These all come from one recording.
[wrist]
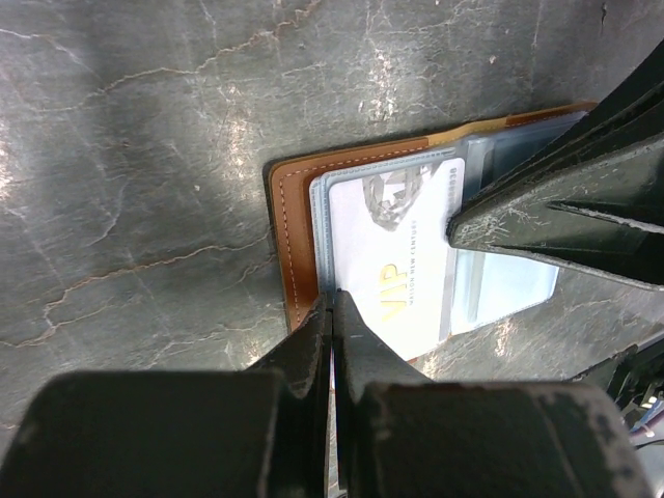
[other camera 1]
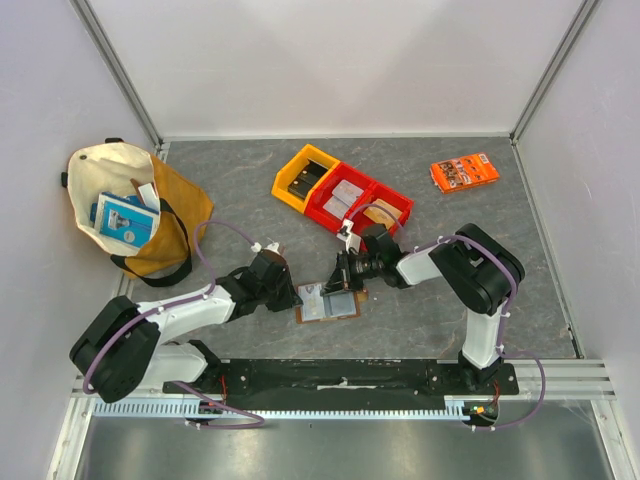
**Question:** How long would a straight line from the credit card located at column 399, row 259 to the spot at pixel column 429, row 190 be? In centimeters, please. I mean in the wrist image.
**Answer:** 2.9 centimetres.

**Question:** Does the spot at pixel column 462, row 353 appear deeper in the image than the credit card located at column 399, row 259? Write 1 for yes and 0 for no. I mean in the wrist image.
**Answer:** 1

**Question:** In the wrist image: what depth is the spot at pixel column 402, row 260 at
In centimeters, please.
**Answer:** 15.9 centimetres.

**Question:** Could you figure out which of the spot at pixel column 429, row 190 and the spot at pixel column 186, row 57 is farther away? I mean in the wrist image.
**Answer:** The spot at pixel column 429, row 190.

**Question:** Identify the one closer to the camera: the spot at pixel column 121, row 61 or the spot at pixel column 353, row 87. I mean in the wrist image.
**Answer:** The spot at pixel column 121, row 61.

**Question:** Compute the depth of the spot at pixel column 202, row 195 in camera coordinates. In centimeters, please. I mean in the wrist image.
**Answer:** 11.8 centimetres.

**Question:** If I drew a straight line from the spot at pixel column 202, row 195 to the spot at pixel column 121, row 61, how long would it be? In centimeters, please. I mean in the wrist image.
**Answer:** 3.9 centimetres.

